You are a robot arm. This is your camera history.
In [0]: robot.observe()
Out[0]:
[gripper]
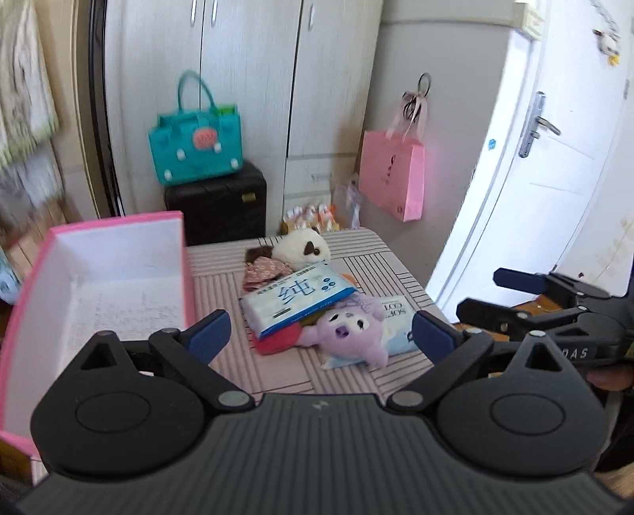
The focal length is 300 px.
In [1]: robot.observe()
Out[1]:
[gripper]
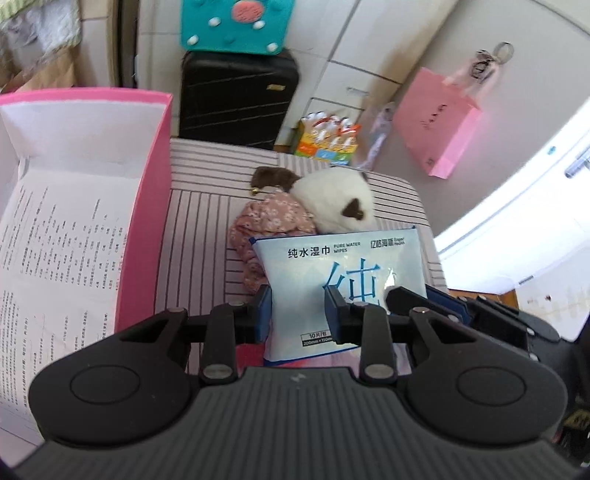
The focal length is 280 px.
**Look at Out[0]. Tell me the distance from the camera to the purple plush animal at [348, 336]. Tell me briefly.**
Close to 0.304 meters.

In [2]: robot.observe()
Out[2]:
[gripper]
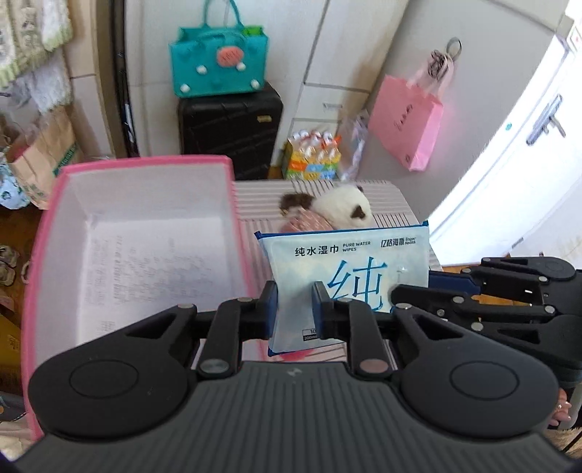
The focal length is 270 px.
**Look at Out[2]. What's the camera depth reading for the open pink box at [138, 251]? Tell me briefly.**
Estimated at 0.304 meters.

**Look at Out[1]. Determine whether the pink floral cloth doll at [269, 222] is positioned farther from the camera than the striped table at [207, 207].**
Nope.

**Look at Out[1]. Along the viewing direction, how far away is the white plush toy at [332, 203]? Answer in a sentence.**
The camera is 0.244 meters from the white plush toy at [332, 203].

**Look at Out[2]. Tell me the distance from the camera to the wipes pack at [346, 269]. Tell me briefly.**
Close to 0.172 meters.

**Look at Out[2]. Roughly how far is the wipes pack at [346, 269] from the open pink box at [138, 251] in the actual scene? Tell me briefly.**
Roughly 0.265 meters.

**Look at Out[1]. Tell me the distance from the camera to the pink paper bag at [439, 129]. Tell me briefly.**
0.717 meters or so.

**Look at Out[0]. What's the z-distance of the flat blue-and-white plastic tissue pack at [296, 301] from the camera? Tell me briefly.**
Somewhere near 0.329 meters.

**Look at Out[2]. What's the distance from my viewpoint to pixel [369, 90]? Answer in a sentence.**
It's about 1.145 meters away.

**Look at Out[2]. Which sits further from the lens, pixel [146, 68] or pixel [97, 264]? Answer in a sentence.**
My answer is pixel [146, 68].

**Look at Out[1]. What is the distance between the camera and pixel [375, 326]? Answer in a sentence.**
Pixel [375, 326] sits about 0.085 meters away.

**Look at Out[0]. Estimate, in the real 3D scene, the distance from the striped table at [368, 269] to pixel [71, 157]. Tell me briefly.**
About 1.225 meters, straight-line.

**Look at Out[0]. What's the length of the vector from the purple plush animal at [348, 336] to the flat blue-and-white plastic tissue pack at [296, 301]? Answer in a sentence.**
I'd say 0.071 meters.

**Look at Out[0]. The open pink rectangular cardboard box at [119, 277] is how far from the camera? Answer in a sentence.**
Its depth is about 0.363 meters.

